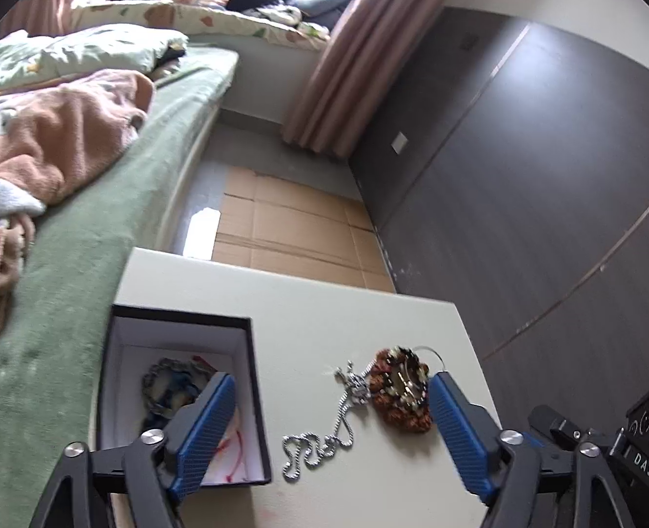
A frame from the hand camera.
- For this image, determine the depth of pixel column 512, row 156.
- Around 28.8 inches.
- how far between pixel column 558, row 373 and pixel column 512, row 156
- Around 24.3 inches.
- What is the depth value of pixel column 261, row 321?
- Around 11.0 inches.
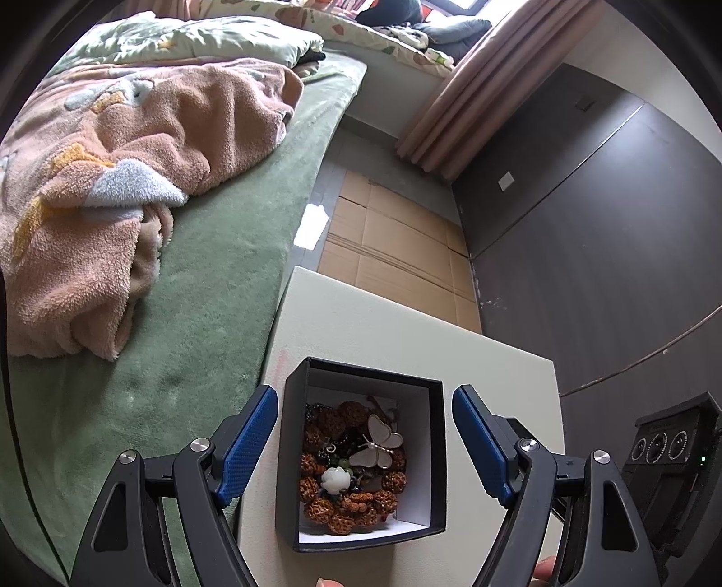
- For this image, determine the depth of pixel column 258, row 529.
- Around 5.5 inches.
- how far between pixel column 572, row 229 and pixel column 307, row 184
- Around 35.6 inches.
- What is the depth value of pixel column 531, row 441?
- Around 2.8 inches.
